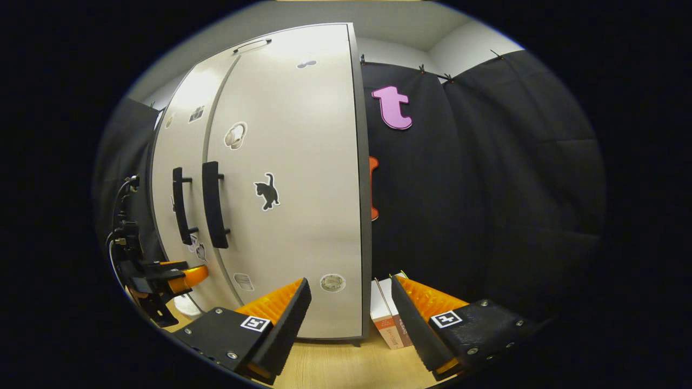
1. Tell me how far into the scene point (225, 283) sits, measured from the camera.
0.22 m
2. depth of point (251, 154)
0.22 m
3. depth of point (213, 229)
0.19 m
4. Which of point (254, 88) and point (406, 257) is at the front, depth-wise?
Point (254, 88)
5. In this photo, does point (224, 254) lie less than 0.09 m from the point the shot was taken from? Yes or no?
No
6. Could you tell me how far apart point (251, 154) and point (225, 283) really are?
0.27 m
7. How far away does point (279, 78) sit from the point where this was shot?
0.21 m
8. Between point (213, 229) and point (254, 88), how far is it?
0.27 m
